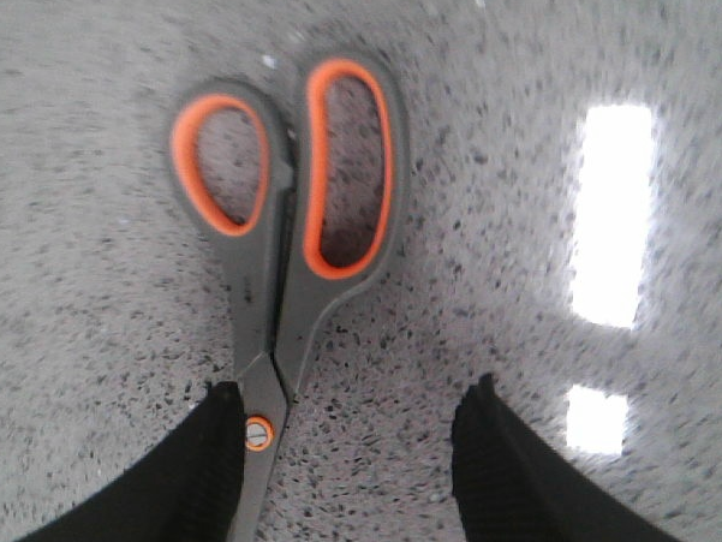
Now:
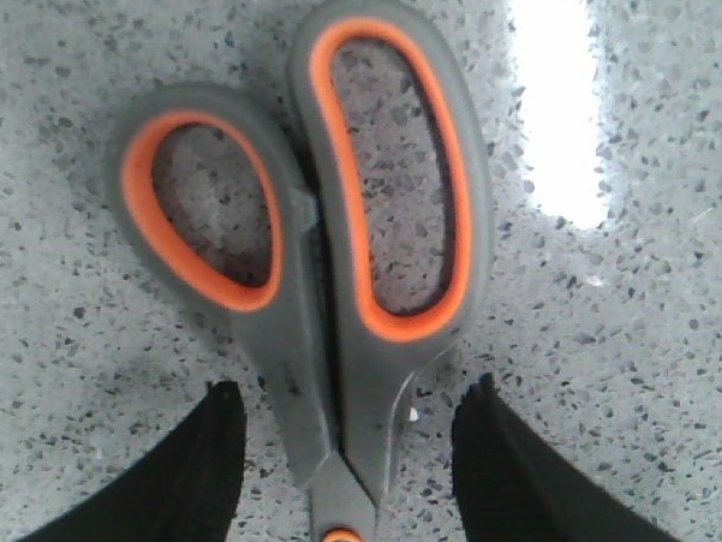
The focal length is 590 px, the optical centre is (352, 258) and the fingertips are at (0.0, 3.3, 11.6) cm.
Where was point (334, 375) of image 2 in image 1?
[279, 298]
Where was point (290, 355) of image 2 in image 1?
[251, 272]
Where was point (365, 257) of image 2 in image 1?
[318, 217]
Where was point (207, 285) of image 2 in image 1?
[209, 215]
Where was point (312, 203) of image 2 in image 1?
[291, 172]
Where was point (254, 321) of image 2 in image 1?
[233, 244]
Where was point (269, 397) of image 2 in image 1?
[232, 307]
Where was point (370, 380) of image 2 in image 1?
[301, 303]
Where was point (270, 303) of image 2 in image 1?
[247, 233]
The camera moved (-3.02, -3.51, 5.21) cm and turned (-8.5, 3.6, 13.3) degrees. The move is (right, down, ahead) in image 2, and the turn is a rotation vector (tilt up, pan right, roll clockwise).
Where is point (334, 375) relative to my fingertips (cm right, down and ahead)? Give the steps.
Same point in image 1: (279, 298)
Lens distortion: small
With the camera's turn undone = (279, 298) rotated by (8.5, -3.6, -13.3) degrees = (243, 231)
Parallax in y = 231 - 375 = -144 px
Pixels from centre = 231 - 258 = -27 px
Depth = (focal length * move down - pixels from centre * move ahead) / parallax = (590 * (-3.51) - (-27) * 5.21) / (-144) = (-2070.9 - (-140.67)) / (-144) = -1930.23 / (-144) = 13.4 cm
Right of the camera = (x - centre x) * depth / focal length = (334 - 352) * 13.4 / 590 = -0.4 cm
Down from the camera = (y - centre y) * depth / focal length = (375 - 258) * 13.4 / 590 = 2.7 cm
Offset = (right, down, depth) - fingertips = (-0.4, 2.7, 13.4) - (0.0, 3.3, 11.6) = (-0.4, -0.6, 1.8) cm
Is that point where the fingertips would close? no
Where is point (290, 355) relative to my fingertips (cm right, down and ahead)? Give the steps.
Same point in image 1: (251, 272)
Lens distortion: small
With the camera's turn undone = (251, 272) rotated by (8.5, -3.6, -13.3) degrees = (208, 212)
Parallax in y = 212 - 355 = -143 px
Pixels from centre = 212 - 258 = -46 px
Depth = (focal length * move down - pixels from centre * move ahead) / parallax = (590 * (-3.51) - (-46) * 5.21) / (-143) = (-2070.9 - (-239.66)) / (-143) = -1831.24 / (-143) = 12.8 cm
Right of the camera = (x - centre x) * depth / focal length = (290 - 352) * 12.8 / 590 = -1.3 cm
Down from the camera = (y - centre y) * depth / focal length = (355 - 258) * 12.8 / 590 = 2.1 cm
Offset = (right, down, depth) - fingertips = (-1.3, 2.1, 12.8) - (0.0, 3.3, 11.6) = (-1.3, -1.2, 1.2) cm
Is that point where the fingertips would close? no
